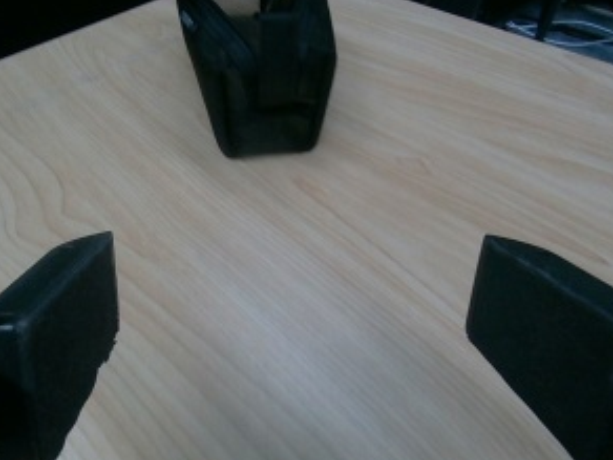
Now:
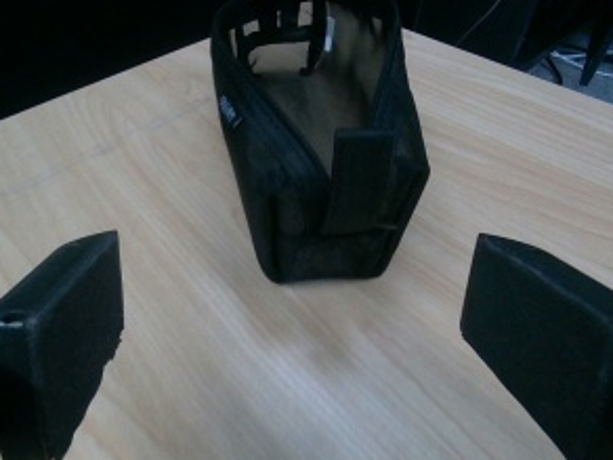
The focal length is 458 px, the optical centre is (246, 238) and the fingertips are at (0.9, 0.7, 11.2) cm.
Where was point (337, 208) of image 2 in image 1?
[266, 77]
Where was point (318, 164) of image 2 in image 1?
[253, 51]
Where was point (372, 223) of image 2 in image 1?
[297, 97]
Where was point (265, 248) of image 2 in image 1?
[221, 125]
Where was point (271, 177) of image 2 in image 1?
[220, 61]
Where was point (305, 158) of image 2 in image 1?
[244, 46]
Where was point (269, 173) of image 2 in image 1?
[218, 59]
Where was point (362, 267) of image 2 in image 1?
[295, 142]
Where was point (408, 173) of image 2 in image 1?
[317, 54]
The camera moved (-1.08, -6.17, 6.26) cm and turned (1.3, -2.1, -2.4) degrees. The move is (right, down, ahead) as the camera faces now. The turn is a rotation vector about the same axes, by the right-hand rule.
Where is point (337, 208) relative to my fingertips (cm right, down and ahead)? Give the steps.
In image 1: (266, 77)
Lens distortion: small
Corrected for the turn = (266, 77) rotated by (-1.3, 2.1, 2.4) degrees = (289, 90)
Disparity in y = 90 - 208 = -118 px
Pixels from centre = 90 - 238 = -148 px
Depth = (focal length · move down - pixels from centre · move ahead) / disparity = (458 · (-6.17) - (-148) · 6.26) / (-118) = (-2825.86 - (-926.48)) / (-118) = -1899.38 / (-118) = 16.1 cm
Right of the camera = (x - centre x) · depth / focal length = (337 - 246) · 16.1 / 458 = 3.2 cm
Down from the camera = (y - centre y) · depth / focal length = (208 - 238) · 16.1 / 458 = -1.1 cm
From the fingertips = (right, down, depth) - fingertips = (3.2, -1.1, 16.1) - (0.9, 0.7, 11.2) = (2.3, -1.8, 4.9) cm
Would closing now pinch that exact spot? no
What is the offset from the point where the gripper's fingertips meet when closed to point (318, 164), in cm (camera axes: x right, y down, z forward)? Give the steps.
In image 1: (253, 51)
Lens distortion: small
Corrected for the turn = (253, 51) rotated by (-1.3, 2.1, 2.4) degrees = (277, 64)
Disparity in y = 64 - 164 = -100 px
Pixels from centre = 64 - 238 = -174 px
Depth = (focal length · move down - pixels from centre · move ahead) / disparity = (458 · (-6.17) - (-174) · 6.26) / (-100) = (-2825.86 - (-1089.24)) / (-100) = -1736.62 / (-100) = 17.4 cm
Right of the camera = (x - centre x) · depth / focal length = (318 - 246) · 17.4 / 458 = 2.7 cm
Down from the camera = (y - centre y) · depth / focal length = (164 - 238) · 17.4 / 458 = -2.8 cm
From the fingertips = (right, down, depth) - fingertips = (2.7, -2.8, 17.4) - (0.9, 0.7, 11.2) = (1.8, -3.5, 6.2) cm
Would closing now pinch that exact spot? no
